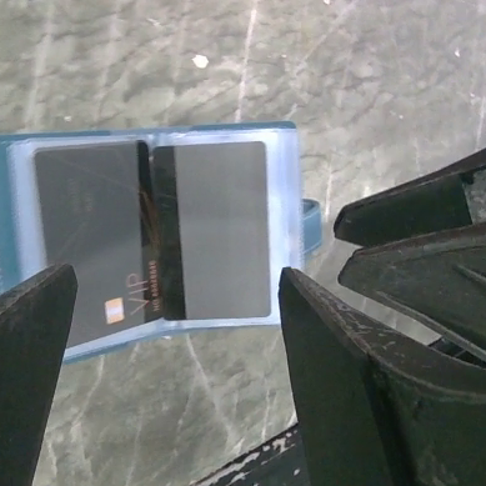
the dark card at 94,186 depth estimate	21.1 centimetres.
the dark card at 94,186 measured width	5.3 centimetres.
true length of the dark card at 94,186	8.5 centimetres.
